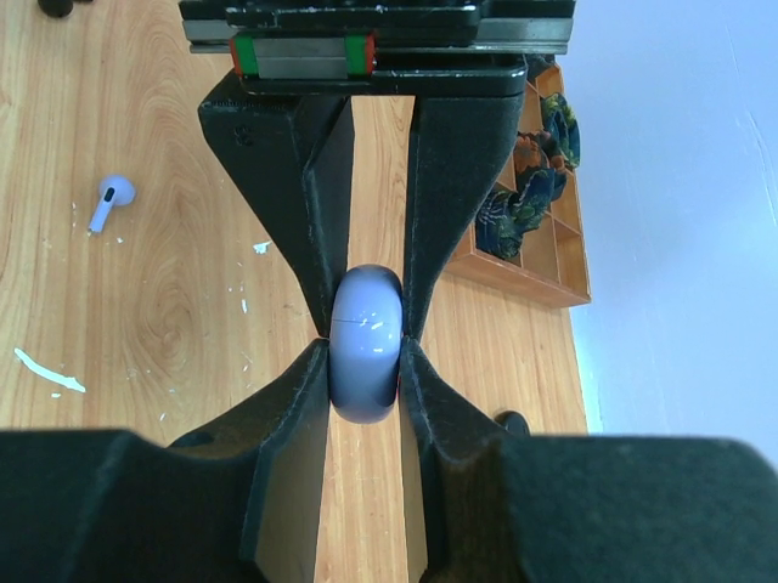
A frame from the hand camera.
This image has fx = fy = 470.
Question: wondering how long the closed case is
Give it in centimeters. Round it. Return JSON.
Answer: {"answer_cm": 5}

Question: The closed case — how wide is it in reality (centimeters)? Round it. Return JSON.
Answer: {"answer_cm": 2}

